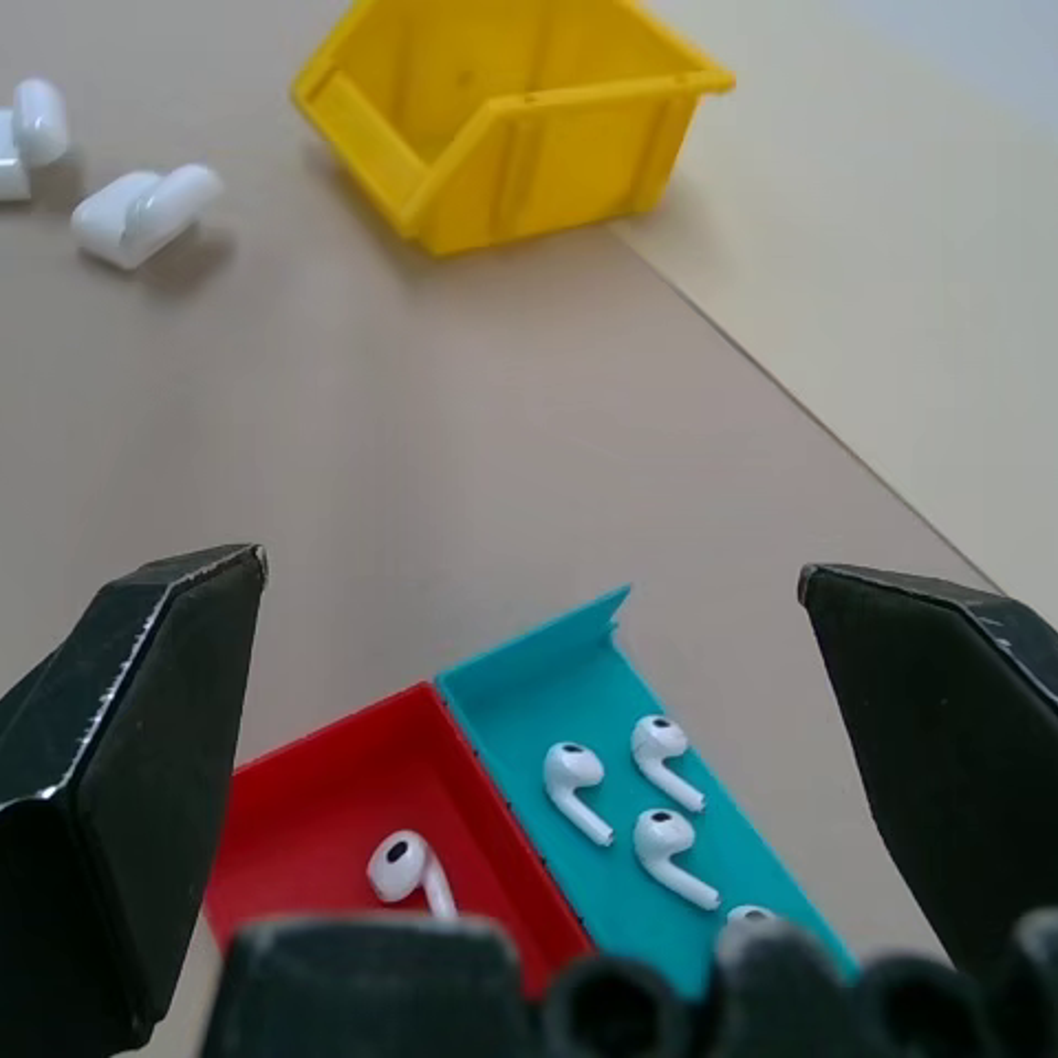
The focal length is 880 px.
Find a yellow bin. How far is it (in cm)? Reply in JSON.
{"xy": [512, 106], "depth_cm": 34.8}
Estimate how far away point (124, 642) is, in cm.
6.7
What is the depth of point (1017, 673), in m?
0.066
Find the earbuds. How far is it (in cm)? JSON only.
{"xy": [664, 836], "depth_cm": 23.5}
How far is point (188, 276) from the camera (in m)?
0.367
